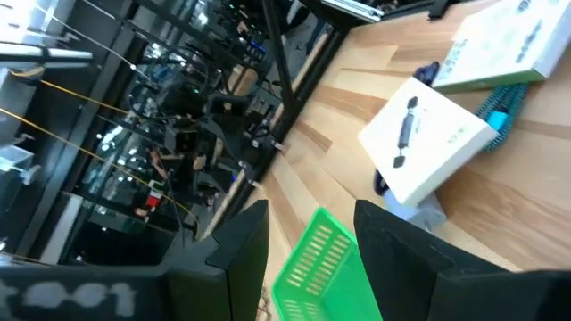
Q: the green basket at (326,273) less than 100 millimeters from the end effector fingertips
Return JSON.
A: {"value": false}
